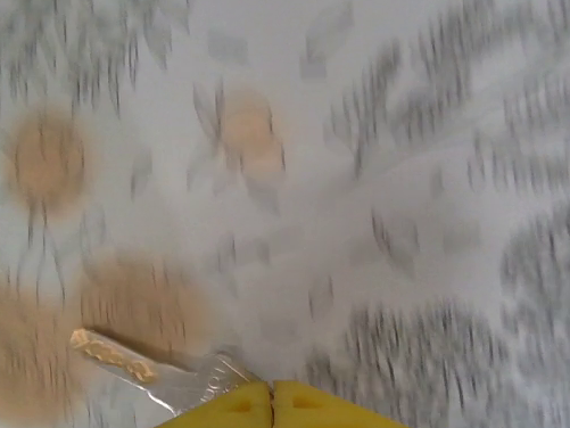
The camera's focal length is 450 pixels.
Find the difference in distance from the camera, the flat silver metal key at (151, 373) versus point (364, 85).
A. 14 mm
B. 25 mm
B
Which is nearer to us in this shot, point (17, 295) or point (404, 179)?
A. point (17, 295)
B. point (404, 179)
B
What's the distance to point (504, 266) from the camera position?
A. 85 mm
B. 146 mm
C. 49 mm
A
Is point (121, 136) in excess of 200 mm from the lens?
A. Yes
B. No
B
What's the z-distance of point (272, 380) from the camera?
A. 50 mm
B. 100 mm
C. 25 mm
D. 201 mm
B
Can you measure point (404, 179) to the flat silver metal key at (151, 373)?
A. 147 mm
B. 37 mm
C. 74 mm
C
